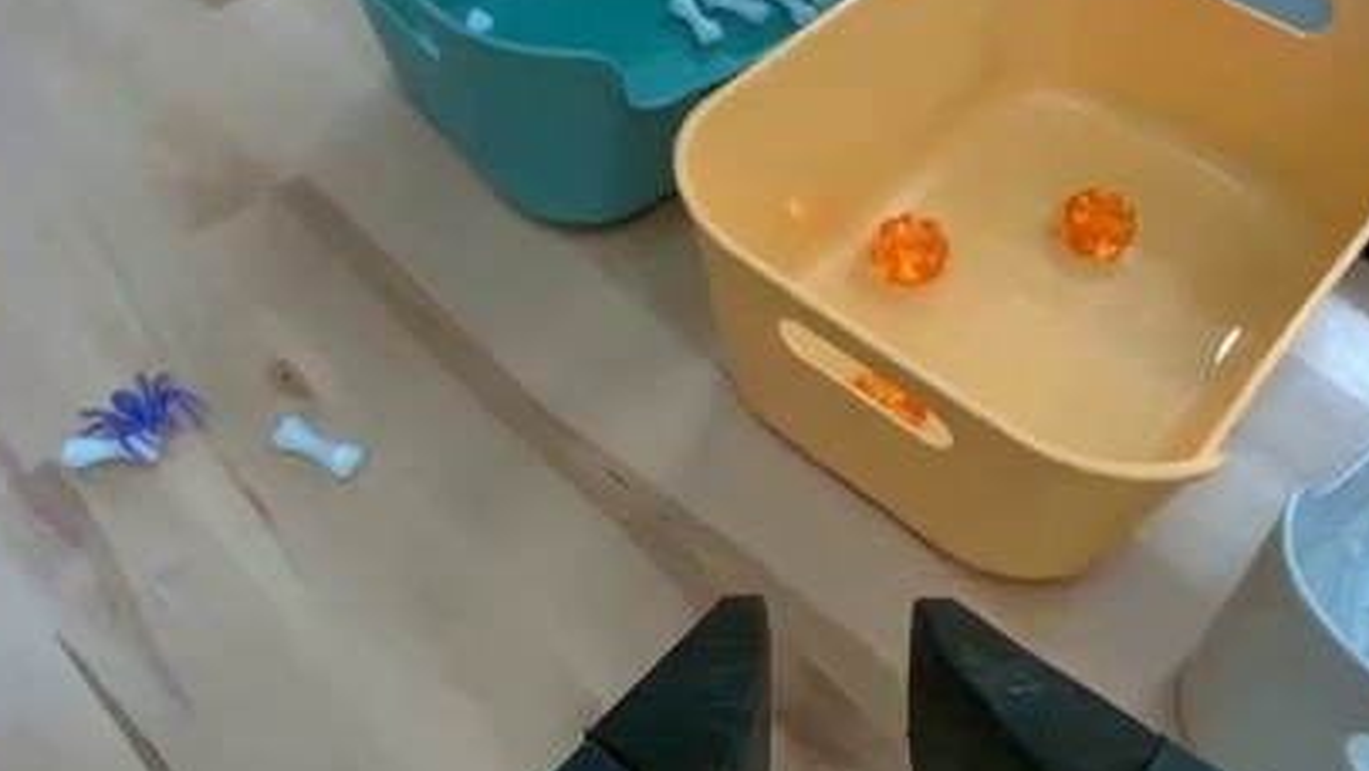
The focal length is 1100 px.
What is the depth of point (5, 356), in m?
0.31
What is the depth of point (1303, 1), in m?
0.33
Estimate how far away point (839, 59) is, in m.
0.29
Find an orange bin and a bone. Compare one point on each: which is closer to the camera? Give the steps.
Orange bin: pixel (1127, 38), depth ≈ 35.7 cm
Bone: pixel (295, 441), depth ≈ 29.7 cm
Depths: 29.7 < 35.7
Closer: bone
